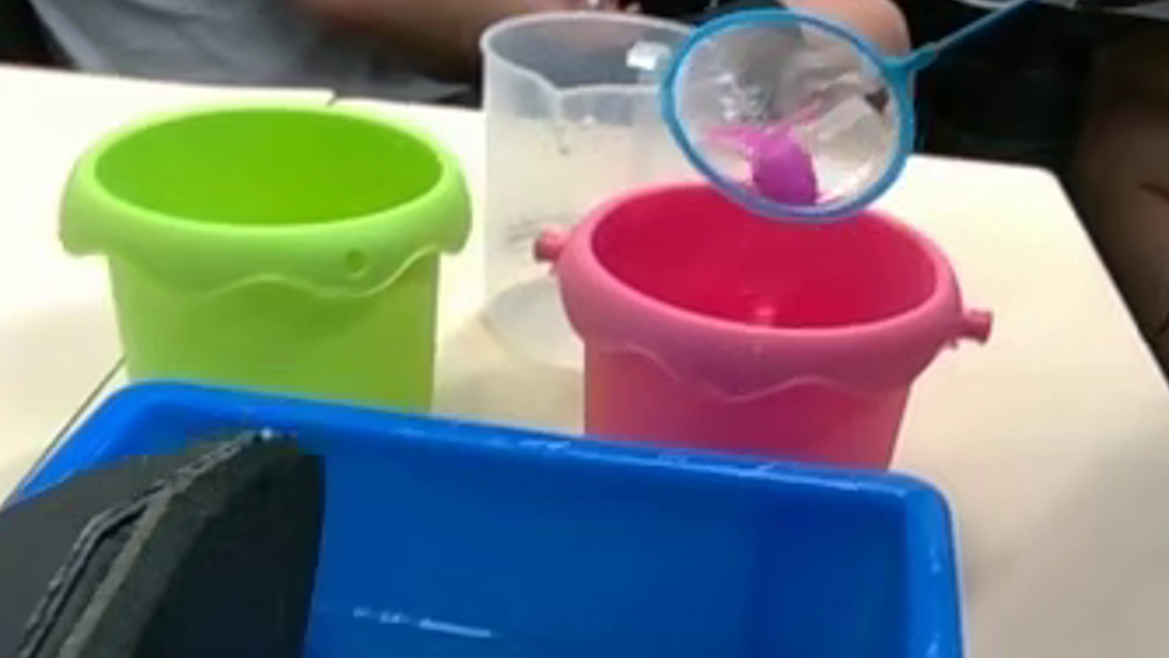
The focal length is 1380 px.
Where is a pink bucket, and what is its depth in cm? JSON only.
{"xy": [764, 337], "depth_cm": 35.6}
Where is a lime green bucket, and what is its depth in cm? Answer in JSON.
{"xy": [274, 239], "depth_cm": 38.0}
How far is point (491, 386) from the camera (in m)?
0.493
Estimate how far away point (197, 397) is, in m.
0.328
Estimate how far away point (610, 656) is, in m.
0.337
